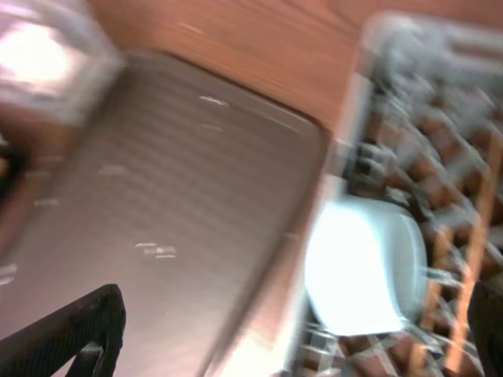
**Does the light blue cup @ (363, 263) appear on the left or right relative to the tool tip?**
right

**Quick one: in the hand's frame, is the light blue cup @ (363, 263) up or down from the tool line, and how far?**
down by 8.0 centimetres

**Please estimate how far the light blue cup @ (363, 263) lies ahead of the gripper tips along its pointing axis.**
12.8 centimetres

